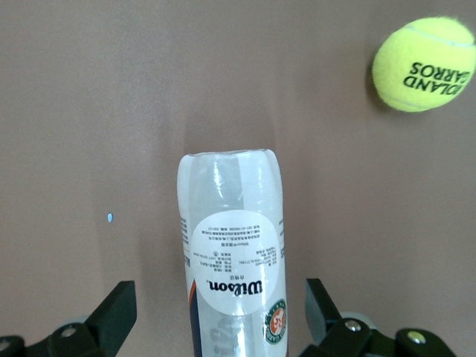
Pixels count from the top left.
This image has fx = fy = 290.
> How far past the fingertips, in the pointing direction, is the can at (234,259), in mm? No need to be exact. Just the number.
16
> Give the lateral move that would center the gripper on the can at (234,259). Report lengths in mm. No need to be exact. Just the number. Positive means left.
-8
> Homework: in the wrist camera image, how far above or below the gripper axis is the can at (234,259), in mm? No need to be exact. Just the number. Positive means down.
-8
